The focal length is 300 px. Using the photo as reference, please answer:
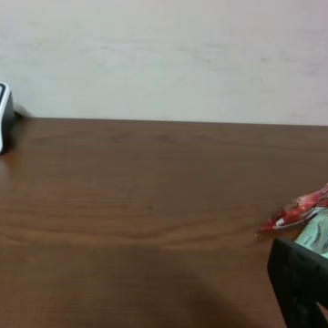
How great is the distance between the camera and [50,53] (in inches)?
20.43

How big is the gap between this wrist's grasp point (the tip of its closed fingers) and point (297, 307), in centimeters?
5.4

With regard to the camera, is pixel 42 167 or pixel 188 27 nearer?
pixel 42 167

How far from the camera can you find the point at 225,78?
1.928 ft

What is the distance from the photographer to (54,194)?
377 millimetres

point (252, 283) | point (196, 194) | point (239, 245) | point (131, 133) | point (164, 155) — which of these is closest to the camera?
point (252, 283)

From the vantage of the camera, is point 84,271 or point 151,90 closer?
point 84,271

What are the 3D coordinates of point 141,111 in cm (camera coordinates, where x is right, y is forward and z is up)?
(-4.7, 60.0, 10.6)

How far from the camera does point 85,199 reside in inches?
14.83

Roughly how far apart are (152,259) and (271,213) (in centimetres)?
17.6

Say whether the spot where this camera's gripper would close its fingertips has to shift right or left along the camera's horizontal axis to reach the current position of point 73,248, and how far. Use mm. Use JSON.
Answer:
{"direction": "left", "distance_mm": 79}

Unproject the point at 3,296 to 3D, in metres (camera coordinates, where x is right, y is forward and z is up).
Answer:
(-0.144, 0.245, -0.120)

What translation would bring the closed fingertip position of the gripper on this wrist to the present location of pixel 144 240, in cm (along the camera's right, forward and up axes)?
(-0.6, 23.7, -5.1)

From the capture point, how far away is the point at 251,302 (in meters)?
0.29

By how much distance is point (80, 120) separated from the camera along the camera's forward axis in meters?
0.59

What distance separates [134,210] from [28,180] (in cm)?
15.8

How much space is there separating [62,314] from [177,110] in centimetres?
44.9

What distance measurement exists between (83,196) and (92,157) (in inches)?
4.17

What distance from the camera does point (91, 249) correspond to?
1.012ft

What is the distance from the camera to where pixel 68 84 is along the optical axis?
0.55m

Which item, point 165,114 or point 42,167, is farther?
point 165,114

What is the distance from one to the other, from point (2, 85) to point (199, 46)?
0.36 meters

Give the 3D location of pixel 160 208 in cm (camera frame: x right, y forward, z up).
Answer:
(-0.5, 38.1, -5.7)

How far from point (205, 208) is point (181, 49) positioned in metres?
0.31

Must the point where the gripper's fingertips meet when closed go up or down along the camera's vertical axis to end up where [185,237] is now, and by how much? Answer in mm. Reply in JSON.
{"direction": "down", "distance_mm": 49}

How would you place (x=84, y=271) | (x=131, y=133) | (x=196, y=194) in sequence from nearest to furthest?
(x=84, y=271)
(x=196, y=194)
(x=131, y=133)

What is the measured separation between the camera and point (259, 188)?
44.8 centimetres
